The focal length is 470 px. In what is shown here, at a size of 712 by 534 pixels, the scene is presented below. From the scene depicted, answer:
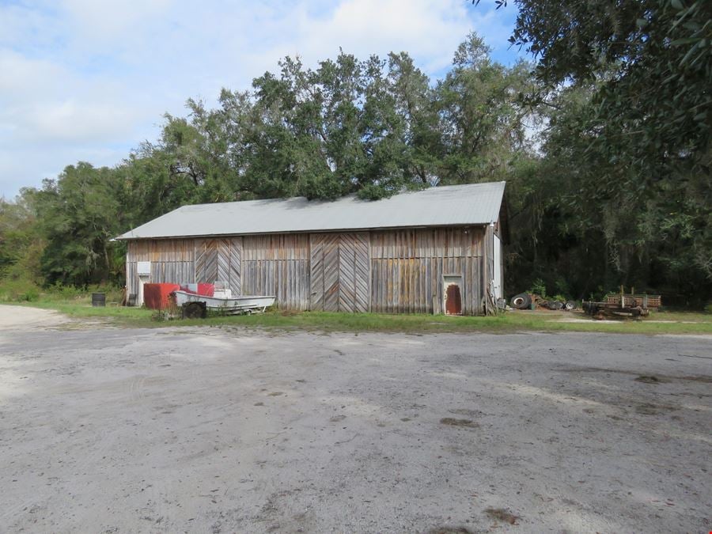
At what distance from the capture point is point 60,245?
3869cm

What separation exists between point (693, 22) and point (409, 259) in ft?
54.6

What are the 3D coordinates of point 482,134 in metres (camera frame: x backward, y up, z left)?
(-29.53, 8.38, -8.05)

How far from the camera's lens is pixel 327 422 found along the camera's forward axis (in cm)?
491

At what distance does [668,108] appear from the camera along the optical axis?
4.31m

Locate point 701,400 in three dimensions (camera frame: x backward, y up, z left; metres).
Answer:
(-5.57, -1.60, -4.13)

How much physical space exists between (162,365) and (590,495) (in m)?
7.01

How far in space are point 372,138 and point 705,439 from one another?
1030 inches

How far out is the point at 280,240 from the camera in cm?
2239

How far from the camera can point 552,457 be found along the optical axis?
12.9 ft

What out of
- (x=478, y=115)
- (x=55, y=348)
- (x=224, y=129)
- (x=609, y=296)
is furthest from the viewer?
(x=224, y=129)

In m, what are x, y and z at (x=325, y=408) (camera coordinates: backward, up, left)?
(-5.42, -1.65, 0.35)

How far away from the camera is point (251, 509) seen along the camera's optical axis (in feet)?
10.2

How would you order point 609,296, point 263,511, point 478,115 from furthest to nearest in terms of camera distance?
point 478,115 → point 609,296 → point 263,511

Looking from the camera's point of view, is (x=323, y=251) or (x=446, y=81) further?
(x=446, y=81)

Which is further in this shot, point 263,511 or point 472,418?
point 472,418

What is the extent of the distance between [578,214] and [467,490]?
5.73 m

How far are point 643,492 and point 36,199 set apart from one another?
48.8m

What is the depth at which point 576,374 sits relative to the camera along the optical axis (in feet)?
23.3

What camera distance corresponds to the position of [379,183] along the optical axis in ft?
85.3

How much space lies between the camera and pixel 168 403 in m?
5.73

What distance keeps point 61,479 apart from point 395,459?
8.69 ft

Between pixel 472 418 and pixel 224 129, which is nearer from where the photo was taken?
pixel 472 418
